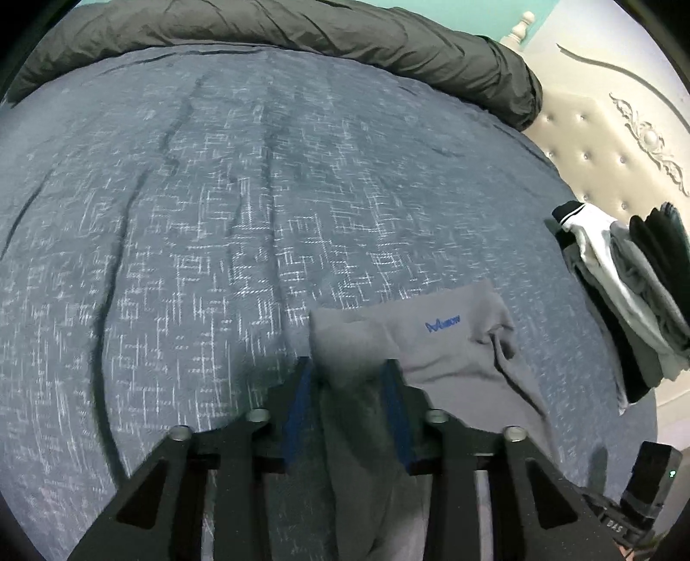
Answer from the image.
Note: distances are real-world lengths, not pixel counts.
the spot at [139, 396] to the spot at [358, 395] dist ... 11.5 cm
point-to-point distance the spot at [350, 521]–the spot at [193, 422] ... 9.5 cm
proximity winner the spot at [193, 422] vs the spot at [531, 369] ... the spot at [193, 422]
the spot at [246, 203] z-depth ... 17.2 cm
distance from camera to the spot at [485, 158] ... 40.9 cm
the spot at [350, 521] observed depth ... 10.0 cm
